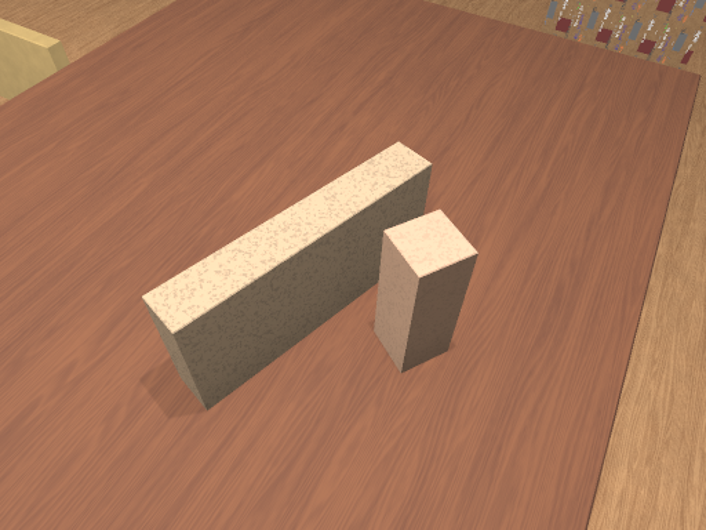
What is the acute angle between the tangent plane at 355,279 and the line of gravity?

roughly 0°

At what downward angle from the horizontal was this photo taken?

roughly 51°

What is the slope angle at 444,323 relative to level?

roughly 90°

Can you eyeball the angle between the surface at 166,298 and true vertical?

roughly 90°

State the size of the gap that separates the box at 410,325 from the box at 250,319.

roughly 3.5 cm

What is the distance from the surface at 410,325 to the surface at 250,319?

roughly 11.5 cm

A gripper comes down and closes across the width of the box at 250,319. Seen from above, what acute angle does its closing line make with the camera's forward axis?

roughly 43°

